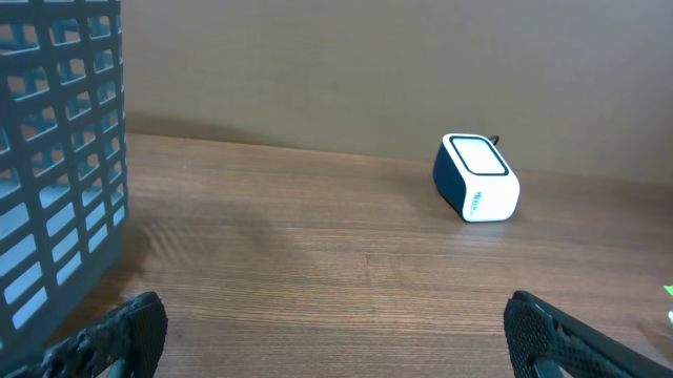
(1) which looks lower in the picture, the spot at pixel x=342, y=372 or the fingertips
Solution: The spot at pixel x=342, y=372.
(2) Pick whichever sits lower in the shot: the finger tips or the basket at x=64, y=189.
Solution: The finger tips.
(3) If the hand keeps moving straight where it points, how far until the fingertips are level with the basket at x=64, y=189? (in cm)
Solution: 13.5 centimetres.
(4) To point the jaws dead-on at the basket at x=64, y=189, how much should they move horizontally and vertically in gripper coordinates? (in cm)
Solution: Left: 18.5 centimetres, down: 2.8 centimetres.
